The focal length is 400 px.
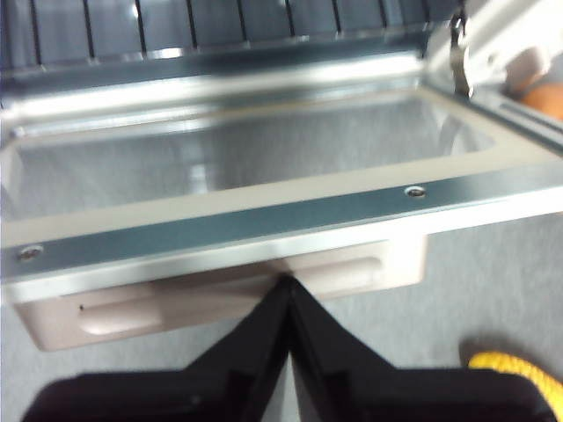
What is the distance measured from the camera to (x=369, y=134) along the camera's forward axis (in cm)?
23.7

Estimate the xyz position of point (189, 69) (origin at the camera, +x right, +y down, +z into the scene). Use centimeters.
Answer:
(-6.4, -9.2, 26.0)

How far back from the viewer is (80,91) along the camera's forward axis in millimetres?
256

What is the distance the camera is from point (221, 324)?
28.6 centimetres

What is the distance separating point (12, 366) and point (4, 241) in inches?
7.78

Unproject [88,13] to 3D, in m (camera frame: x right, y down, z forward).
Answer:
(-0.126, -0.125, 0.253)

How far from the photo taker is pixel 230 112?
0.26 metres

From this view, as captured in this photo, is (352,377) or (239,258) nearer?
(352,377)

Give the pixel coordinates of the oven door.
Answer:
[263, 157]

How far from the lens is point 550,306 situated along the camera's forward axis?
30.5cm

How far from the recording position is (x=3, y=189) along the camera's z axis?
20.1 cm

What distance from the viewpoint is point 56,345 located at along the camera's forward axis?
0.444 feet

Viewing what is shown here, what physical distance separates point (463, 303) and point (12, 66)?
345 mm

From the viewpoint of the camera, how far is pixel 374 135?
235mm

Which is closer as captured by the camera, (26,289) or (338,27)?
(26,289)

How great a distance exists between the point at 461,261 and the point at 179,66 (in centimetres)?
24.5

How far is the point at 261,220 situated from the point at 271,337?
4.7 centimetres

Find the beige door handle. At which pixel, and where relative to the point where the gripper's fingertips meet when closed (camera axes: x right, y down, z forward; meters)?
[219, 295], offset (-0.025, -0.001, 0.014)

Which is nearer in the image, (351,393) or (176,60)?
(351,393)
